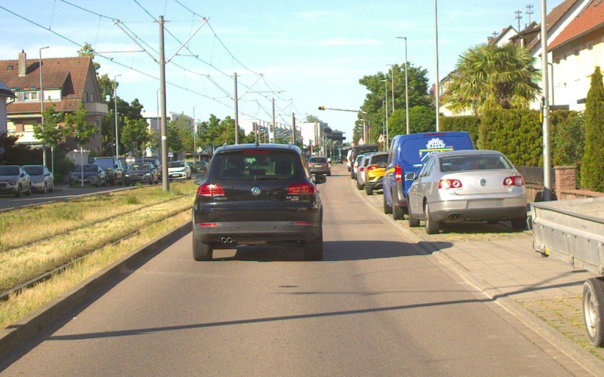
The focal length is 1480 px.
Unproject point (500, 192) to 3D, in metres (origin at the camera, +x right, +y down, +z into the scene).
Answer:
(3.42, 0.07, 25.56)

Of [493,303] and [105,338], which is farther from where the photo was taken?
[493,303]

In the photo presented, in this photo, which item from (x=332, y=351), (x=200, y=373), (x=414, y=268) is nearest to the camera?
(x=200, y=373)

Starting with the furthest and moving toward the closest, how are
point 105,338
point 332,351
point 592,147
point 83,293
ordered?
point 592,147, point 83,293, point 105,338, point 332,351

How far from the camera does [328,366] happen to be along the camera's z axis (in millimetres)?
10751

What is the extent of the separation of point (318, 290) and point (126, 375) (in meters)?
6.36

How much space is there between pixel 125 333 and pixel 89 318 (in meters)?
1.21

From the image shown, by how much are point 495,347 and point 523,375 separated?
50.4 inches

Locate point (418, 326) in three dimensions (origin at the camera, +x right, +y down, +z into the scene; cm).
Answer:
(103, 121, 1306)

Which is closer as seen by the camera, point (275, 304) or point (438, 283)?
point (275, 304)

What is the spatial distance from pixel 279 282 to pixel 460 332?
511 cm

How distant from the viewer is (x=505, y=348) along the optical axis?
11.6 m

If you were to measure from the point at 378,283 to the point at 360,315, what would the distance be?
11.3ft

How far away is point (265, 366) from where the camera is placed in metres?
10.8

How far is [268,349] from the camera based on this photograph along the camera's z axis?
11518mm

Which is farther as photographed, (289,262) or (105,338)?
(289,262)

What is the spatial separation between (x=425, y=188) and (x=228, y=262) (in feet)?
29.4

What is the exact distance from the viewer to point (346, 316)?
45.3 feet

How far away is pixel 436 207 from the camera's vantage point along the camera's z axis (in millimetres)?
26950

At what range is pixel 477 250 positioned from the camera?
22.0 metres

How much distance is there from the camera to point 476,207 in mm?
25547

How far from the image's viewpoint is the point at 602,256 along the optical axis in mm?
10641

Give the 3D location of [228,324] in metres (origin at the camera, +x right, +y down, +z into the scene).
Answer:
(-0.66, 1.21, 13.27)
